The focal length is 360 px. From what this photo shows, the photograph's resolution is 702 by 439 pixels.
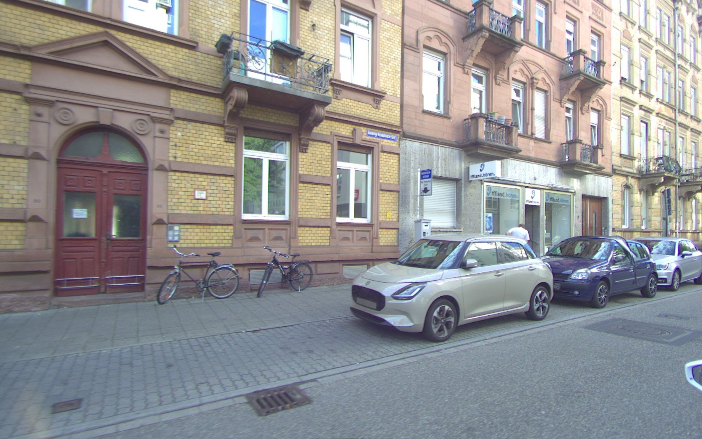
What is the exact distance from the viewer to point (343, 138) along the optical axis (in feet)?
32.1

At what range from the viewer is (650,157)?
20.8 m

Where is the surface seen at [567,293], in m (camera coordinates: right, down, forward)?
(4.46, 1.44, 7.51)

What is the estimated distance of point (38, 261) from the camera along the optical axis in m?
6.35

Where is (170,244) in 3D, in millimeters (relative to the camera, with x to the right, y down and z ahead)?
(-3802, 438, 7458)

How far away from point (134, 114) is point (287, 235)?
13.3 ft

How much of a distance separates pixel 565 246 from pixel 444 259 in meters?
2.77

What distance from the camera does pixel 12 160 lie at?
6.28 meters

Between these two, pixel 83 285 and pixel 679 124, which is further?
pixel 679 124

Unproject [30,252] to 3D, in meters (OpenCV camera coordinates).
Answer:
(-5.69, 0.52, 6.34)

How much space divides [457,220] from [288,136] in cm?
638

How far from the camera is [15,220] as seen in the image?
247 inches

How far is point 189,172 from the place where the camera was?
305 inches

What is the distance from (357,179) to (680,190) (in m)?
23.7

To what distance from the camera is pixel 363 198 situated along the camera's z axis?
34.7ft

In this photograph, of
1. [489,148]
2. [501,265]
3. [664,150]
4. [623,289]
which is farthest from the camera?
[664,150]

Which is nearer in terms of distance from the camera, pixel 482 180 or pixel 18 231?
pixel 18 231

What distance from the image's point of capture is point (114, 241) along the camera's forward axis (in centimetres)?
728

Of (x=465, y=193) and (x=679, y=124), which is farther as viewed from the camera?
(x=679, y=124)

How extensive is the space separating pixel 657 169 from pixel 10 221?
2516 centimetres

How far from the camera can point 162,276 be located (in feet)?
24.0

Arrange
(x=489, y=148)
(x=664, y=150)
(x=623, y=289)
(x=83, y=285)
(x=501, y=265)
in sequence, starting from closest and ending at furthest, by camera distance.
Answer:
(x=501, y=265) < (x=83, y=285) < (x=623, y=289) < (x=489, y=148) < (x=664, y=150)

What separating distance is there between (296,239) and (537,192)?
10.6m
